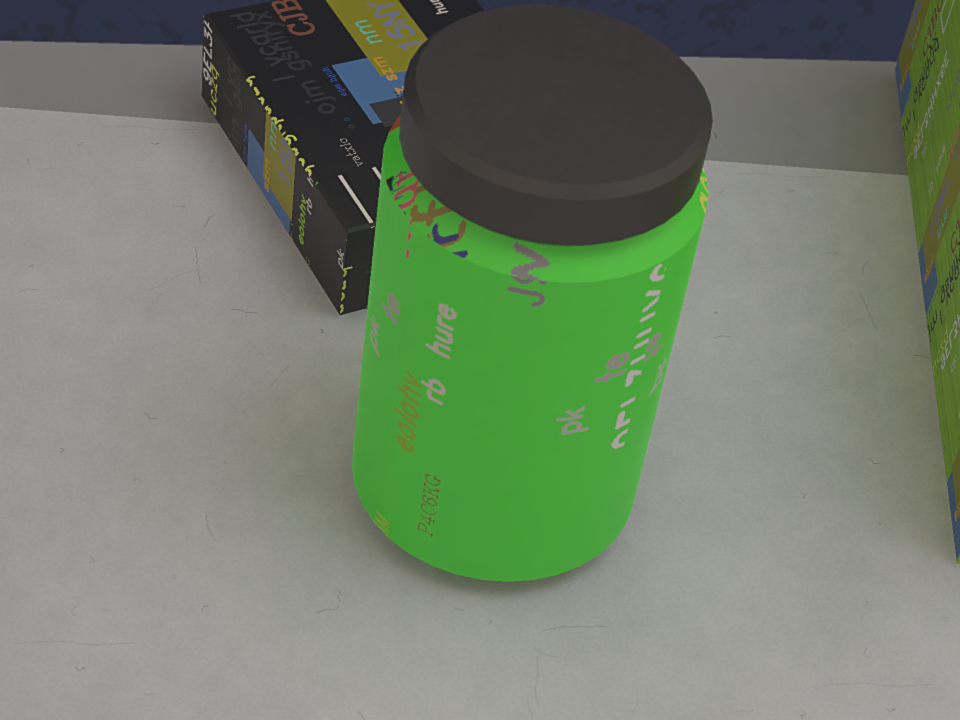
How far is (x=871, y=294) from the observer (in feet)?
1.772

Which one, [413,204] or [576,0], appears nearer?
[413,204]

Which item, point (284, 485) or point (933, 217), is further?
point (933, 217)

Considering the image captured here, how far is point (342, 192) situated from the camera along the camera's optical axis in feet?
1.645

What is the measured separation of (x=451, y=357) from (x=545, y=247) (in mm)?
34

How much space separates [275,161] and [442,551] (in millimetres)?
127

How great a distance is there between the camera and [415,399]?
1.387 feet

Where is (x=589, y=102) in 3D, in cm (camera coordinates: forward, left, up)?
(39.6, -2.1, 4.9)

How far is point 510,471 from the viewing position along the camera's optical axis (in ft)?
1.397

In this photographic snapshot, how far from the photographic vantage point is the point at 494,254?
1.278 feet

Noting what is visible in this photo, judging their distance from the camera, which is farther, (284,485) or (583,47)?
(284,485)

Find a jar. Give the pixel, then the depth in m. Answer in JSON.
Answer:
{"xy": [526, 287], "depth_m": 0.390}

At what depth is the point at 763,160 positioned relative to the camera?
0.578m

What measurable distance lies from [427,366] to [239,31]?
0.163m

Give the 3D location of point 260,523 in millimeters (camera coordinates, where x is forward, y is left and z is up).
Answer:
(462, 49, -36)

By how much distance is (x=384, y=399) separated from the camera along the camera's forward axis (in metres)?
0.433

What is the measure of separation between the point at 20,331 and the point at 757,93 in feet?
0.742

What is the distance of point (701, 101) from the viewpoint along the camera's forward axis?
40.0 cm
